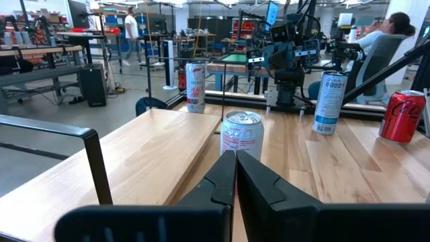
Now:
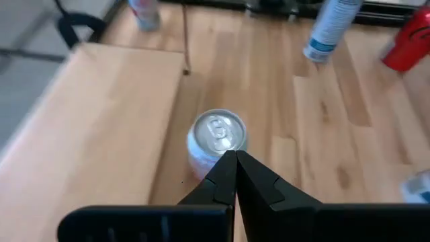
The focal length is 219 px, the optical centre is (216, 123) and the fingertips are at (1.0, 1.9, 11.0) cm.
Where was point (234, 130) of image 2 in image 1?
[254, 116]
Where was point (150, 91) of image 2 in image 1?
[193, 128]
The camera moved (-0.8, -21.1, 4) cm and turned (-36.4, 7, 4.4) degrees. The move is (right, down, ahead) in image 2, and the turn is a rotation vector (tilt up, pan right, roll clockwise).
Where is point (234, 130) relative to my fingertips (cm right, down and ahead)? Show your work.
Match in image 1: (254, 116)
Lens distortion: small
With the camera's turn undone = (254, 116) rotated by (36.4, -7, -4.4) degrees = (225, -51)
Parallax in y = -51 − 130 = -181 px
Pixels from centre = -51 − 123 = -174 px
Depth = (focal length × move down − pixels from centre × move ahead) ÷ parallax = (219 × (-21.1) − (-174) × 4) ÷ (-181) = (-4620.9 − (-696)) ÷ (-181) = -3924.9 ÷ (-181) = 21.7 cm
Right of the camera = (x − centre x) × depth ÷ focal length = (234 − 216) × 21.7 ÷ 219 = 1.8 cm
Down from the camera = (y − centre y) × depth ÷ focal length = (130 − 123) × 21.7 ÷ 219 = 0.7 cm
Offset = (right, down, depth) − fingertips = (1.8, 0.7, 21.7) − (1.0, 1.9, 11.0) = (0.8, -1.2, 10.7) cm
Between the fingers? no
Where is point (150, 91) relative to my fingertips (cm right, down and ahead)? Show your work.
Match in image 1: (193, 128)
Lens distortion: small
With the camera's turn undone = (193, 128) rotated by (36.4, -7, -4.4) degrees = (150, -29)
Parallax in y = -29 − 91 = -120 px
Pixels from centre = -29 − 123 = -152 px
Depth = (focal length × move down − pixels from centre × move ahead) ÷ parallax = (219 × (-21.1) − (-152) × 4) ÷ (-120) = (-4620.9 − (-608)) ÷ (-120) = -4012.9 ÷ (-120) = 33.4 cm
Right of the camera = (x − centre x) × depth ÷ focal length = (150 − 216) × 33.4 ÷ 219 = -10.1 cm
Down from the camera = (y − centre y) × depth ÷ focal length = (91 − 123) × 33.4 ÷ 219 = -4.9 cm
Offset = (right, down, depth) − fingertips = (-10.1, -4.9, 33.4) − (1.0, 1.9, 11.0) = (-11.1, -6.8, 22.4) cm
Between the fingers? no
